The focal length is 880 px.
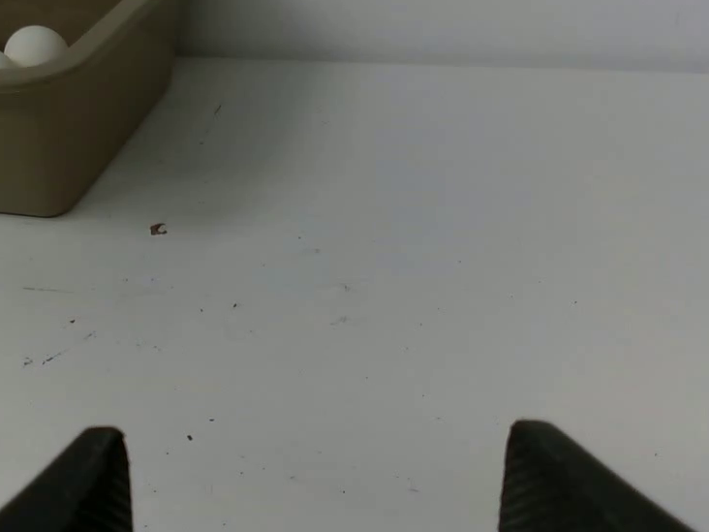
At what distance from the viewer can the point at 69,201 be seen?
43.6 centimetres

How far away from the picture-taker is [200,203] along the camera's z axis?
1.466 feet

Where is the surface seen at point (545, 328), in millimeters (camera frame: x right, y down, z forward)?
(79, 26, 373)

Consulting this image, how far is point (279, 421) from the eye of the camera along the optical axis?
329 mm

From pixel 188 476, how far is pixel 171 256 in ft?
0.436

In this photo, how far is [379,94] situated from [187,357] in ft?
0.825

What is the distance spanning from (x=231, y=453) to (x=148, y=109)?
273 mm

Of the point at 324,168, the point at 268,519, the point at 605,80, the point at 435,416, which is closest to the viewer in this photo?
the point at 268,519

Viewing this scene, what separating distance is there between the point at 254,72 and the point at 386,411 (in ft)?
1.013

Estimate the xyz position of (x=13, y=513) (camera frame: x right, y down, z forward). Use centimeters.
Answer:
(-3.5, 2.6, 8.9)

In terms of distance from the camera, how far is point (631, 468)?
31.6cm

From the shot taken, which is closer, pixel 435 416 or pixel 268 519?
pixel 268 519

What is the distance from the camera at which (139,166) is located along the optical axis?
0.476m

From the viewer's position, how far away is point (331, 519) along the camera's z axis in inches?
11.61

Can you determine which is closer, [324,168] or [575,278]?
[575,278]

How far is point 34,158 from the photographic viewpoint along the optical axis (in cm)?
40.4

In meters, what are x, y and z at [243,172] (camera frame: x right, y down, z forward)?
(-0.060, -0.051, 0.472)

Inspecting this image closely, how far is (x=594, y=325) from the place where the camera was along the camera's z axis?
375mm

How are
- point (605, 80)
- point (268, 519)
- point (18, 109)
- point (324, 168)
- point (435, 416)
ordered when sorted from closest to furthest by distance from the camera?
point (268, 519)
point (435, 416)
point (18, 109)
point (324, 168)
point (605, 80)

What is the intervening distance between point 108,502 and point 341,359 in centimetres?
25.3

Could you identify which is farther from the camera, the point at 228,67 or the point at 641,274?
the point at 228,67

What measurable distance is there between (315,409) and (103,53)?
0.193m

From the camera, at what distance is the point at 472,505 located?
0.301 m
